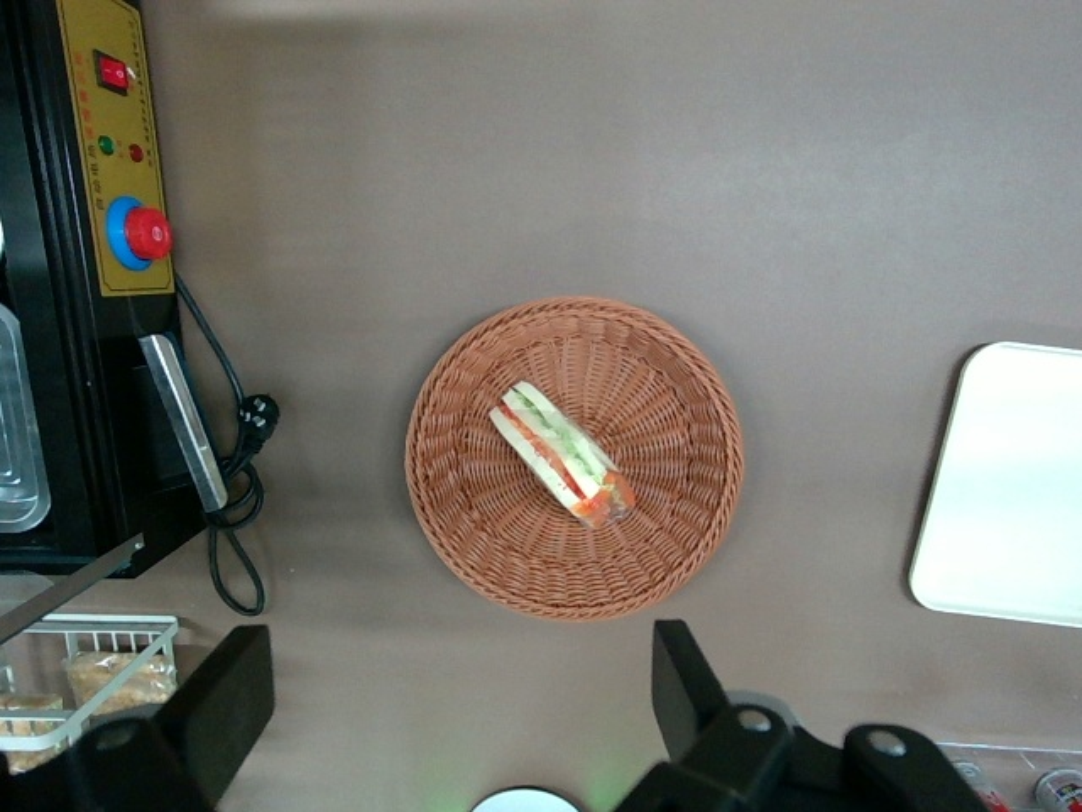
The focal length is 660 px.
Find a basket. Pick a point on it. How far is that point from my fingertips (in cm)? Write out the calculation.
Where the fingertips would meet: pixel (496, 624), depth ≈ 16.3 cm
Basket: pixel (457, 508), depth ≈ 61.5 cm
Forward = object depth - fingertip depth = 61.5 - 16.3 = 45.2 cm
Right of the fingertips ≈ -7.0 cm
Down from the fingertips ≈ 3.5 cm
Total distance = √(forward² + right² + down²) = √(45.2² + (-7.0)² + 3.5²) = 45.9 cm
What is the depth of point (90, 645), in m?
0.686
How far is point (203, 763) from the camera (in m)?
0.114
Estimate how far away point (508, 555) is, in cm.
62.5
